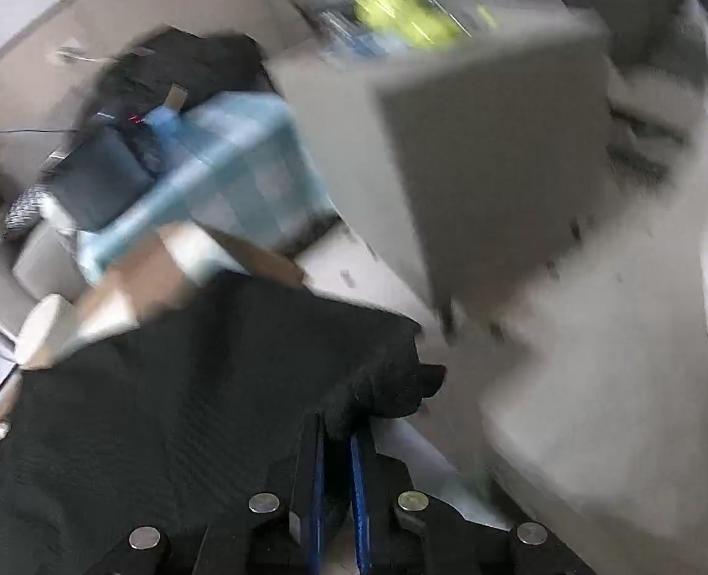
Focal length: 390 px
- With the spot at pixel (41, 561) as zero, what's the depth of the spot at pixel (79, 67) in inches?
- 60.7 inches.
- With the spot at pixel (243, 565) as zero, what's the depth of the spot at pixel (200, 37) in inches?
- 49.3 inches.
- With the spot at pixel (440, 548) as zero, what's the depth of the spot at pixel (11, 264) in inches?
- 44.6 inches.
